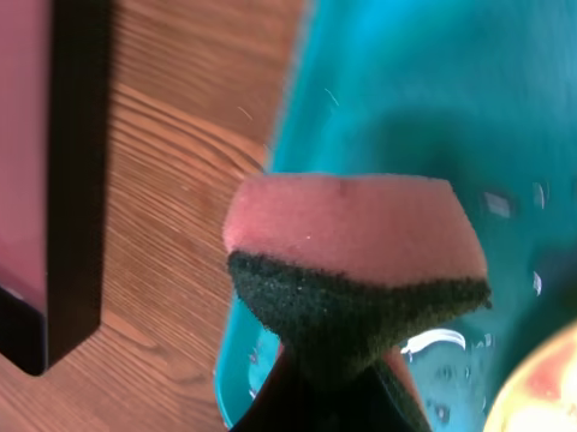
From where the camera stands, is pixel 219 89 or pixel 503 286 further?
pixel 219 89

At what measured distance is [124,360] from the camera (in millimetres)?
302

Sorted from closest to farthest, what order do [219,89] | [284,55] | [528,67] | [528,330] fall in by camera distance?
1. [528,67]
2. [528,330]
3. [284,55]
4. [219,89]

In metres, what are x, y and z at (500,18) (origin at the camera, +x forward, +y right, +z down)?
(0.129, 0.074, -0.069)

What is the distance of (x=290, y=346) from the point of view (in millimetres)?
73

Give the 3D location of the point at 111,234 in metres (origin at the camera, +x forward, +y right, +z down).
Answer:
(0.270, -0.117, 0.012)

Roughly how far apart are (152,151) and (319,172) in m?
0.109

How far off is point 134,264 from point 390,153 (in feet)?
0.619

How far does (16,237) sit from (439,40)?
1.101ft

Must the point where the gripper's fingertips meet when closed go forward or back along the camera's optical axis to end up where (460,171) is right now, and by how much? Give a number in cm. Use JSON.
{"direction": "forward", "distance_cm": 5.3}

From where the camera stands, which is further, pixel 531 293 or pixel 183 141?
pixel 183 141

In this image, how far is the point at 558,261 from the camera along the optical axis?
0.138 meters

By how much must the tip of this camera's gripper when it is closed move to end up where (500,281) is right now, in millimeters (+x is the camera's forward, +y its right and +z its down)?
(55, 78, -8)

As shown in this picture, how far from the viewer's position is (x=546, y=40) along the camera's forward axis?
0.124m

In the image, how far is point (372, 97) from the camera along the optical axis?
157mm

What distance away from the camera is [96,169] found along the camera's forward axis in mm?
249

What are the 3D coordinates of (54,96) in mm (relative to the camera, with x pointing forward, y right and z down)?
(205, -116, -60)

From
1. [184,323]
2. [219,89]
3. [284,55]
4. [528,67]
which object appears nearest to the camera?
[528,67]

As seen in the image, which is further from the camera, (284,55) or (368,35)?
(284,55)

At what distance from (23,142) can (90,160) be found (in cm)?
8.2

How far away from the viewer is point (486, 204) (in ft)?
0.478

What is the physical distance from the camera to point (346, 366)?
0.225ft

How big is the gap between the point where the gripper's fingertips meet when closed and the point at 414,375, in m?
0.108

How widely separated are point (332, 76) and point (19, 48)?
0.216 meters

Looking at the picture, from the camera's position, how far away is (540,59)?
0.126 meters

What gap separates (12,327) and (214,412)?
17.4 centimetres

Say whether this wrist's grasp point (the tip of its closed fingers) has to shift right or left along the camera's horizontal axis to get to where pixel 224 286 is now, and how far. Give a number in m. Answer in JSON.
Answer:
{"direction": "left", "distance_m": 0.045}
